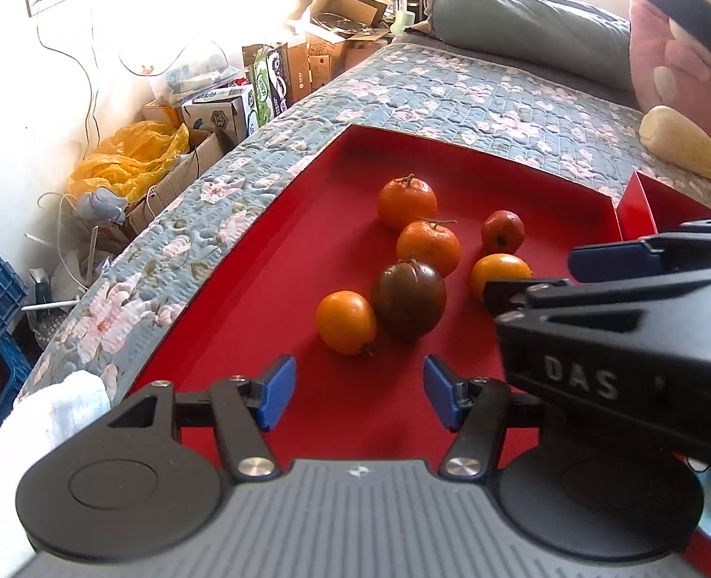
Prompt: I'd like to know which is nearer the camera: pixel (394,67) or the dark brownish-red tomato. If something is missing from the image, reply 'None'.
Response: The dark brownish-red tomato

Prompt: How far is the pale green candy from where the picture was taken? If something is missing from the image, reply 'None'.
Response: None

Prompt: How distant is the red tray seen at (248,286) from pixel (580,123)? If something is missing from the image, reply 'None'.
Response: 479 mm

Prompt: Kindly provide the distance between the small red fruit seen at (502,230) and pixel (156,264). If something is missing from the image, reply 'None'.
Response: 245 mm

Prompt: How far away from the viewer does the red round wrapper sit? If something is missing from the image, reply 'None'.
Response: None

